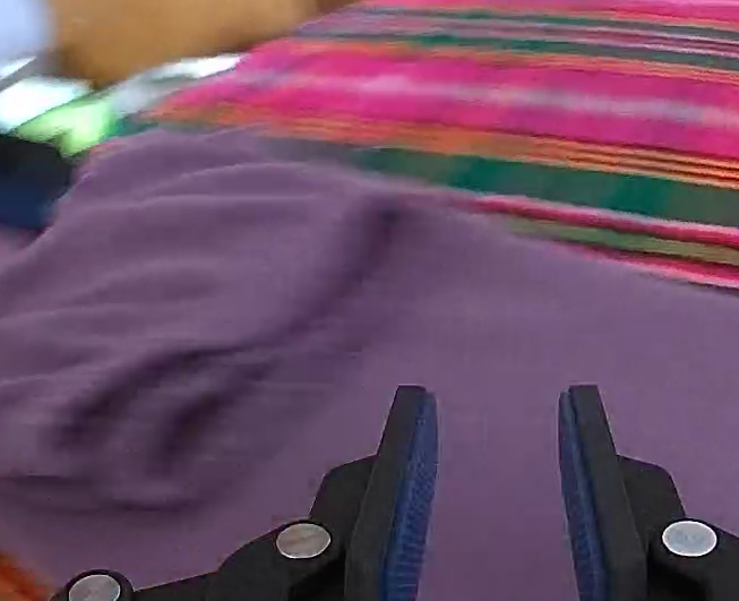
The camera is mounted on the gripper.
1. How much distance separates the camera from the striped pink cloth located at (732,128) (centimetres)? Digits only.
33.0
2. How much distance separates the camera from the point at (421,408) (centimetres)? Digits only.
11.1
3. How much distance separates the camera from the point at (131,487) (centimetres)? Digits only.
19.4
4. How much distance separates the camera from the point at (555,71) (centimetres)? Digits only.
43.4
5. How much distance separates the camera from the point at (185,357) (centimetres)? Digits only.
22.2
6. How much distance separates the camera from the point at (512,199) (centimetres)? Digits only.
30.6
